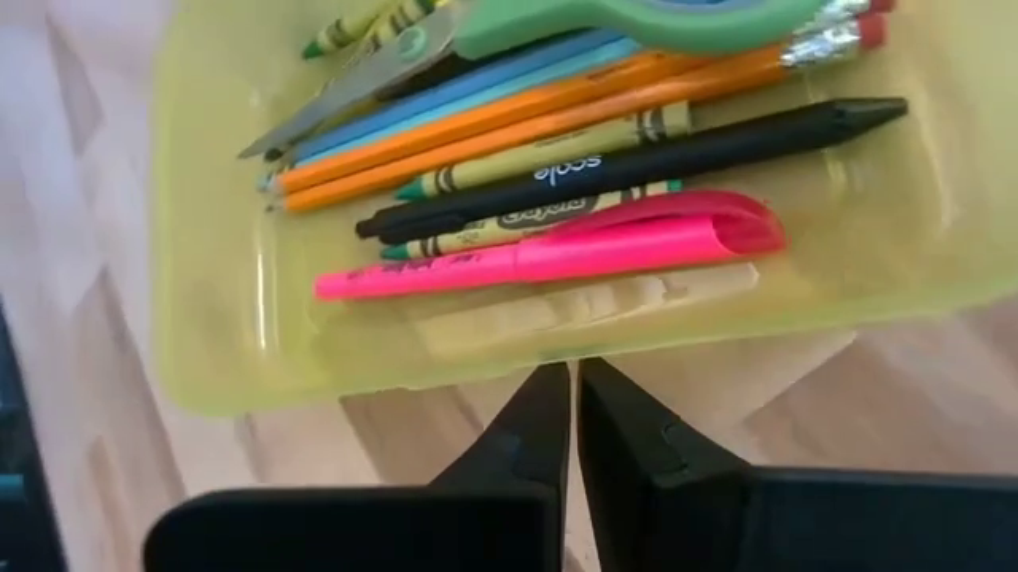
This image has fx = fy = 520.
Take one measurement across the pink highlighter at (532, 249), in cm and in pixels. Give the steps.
True size: about 12.8 cm
Opposite edges: (315, 280), (775, 216)
Size in the image = sqrt((775 - 315)^2 + (280 - 216)^2) = 464 px
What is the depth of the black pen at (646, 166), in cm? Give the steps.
True size: about 14.1 cm
Opposite edges: (358, 234), (907, 105)
Size in the image = sqrt((907 - 358)^2 + (234 - 105)^2) = 564 px
Depth = focal length * true size / size in the image = 520 * 14.1 / 564 = 13.0 cm
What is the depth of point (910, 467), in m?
0.10
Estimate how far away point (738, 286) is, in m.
0.12
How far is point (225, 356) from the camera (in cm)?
19.6
